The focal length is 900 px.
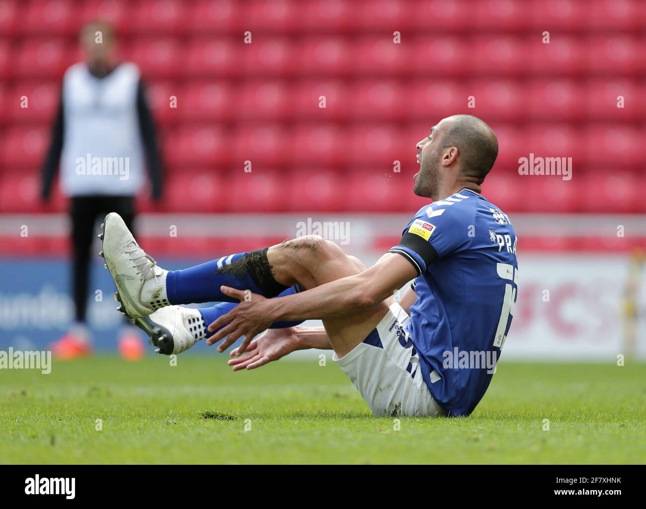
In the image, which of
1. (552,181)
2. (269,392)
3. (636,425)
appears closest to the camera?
(636,425)

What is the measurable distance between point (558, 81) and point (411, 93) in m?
1.90

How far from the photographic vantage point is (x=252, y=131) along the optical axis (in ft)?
37.9

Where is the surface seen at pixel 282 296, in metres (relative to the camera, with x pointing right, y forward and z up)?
(-0.14, 3.20, -0.15)

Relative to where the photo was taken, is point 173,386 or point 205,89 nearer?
point 173,386

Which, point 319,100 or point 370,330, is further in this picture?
point 319,100

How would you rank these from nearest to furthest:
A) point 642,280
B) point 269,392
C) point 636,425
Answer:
point 636,425, point 269,392, point 642,280

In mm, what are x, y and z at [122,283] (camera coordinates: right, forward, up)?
(-738, 3301, -108)

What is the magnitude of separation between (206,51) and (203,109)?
1.03 meters

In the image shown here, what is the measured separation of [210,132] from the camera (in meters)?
11.6

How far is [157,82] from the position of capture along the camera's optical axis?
1213cm

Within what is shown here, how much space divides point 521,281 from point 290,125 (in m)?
4.54

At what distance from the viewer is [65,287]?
8.60m

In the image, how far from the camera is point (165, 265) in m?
8.60

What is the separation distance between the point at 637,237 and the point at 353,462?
7097mm

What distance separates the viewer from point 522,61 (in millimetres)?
11773

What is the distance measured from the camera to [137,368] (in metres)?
6.71

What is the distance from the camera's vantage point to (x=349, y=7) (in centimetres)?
1245

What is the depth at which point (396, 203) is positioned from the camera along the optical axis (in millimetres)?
10758

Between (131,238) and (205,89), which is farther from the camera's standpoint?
(205,89)

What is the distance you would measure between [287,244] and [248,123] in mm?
8671

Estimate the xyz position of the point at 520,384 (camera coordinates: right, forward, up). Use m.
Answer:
(1.23, 5.58, -0.81)
